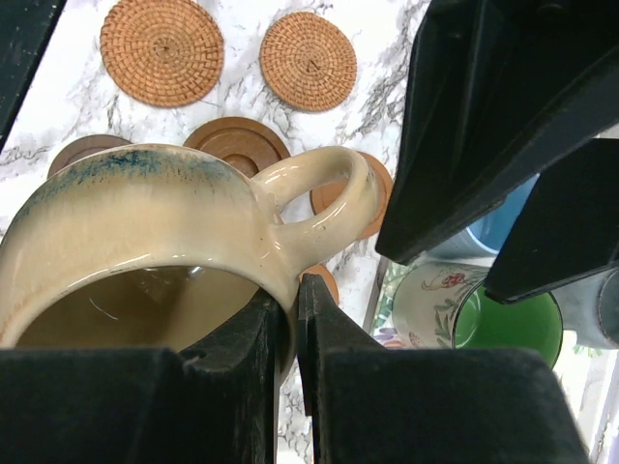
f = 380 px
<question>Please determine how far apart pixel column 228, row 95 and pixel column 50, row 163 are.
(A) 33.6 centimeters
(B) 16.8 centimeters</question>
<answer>(B) 16.8 centimeters</answer>
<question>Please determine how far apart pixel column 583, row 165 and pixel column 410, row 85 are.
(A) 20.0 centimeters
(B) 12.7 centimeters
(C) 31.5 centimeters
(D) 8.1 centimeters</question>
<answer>(D) 8.1 centimeters</answer>
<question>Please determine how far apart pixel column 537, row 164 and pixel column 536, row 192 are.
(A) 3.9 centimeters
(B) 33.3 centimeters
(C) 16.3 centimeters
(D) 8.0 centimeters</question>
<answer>(D) 8.0 centimeters</answer>
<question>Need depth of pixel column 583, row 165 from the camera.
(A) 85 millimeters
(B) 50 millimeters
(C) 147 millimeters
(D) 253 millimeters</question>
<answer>(C) 147 millimeters</answer>
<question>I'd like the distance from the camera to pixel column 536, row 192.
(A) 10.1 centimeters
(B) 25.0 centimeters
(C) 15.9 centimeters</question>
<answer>(C) 15.9 centimeters</answer>
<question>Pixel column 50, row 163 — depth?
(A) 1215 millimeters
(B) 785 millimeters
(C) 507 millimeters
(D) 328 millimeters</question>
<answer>(D) 328 millimeters</answer>
